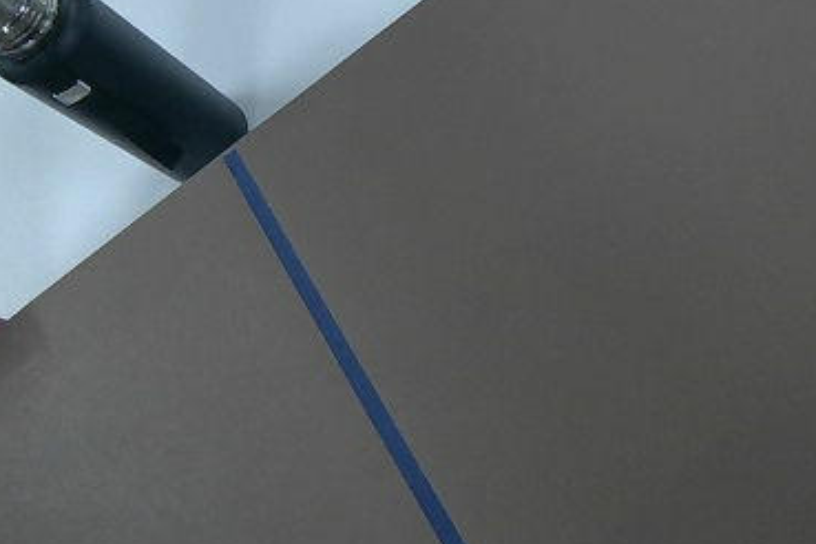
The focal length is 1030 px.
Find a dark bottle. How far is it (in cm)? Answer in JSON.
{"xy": [54, 40], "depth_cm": 58.5}
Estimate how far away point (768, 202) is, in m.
0.529
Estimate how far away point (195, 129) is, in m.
0.693
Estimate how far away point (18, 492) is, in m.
0.587
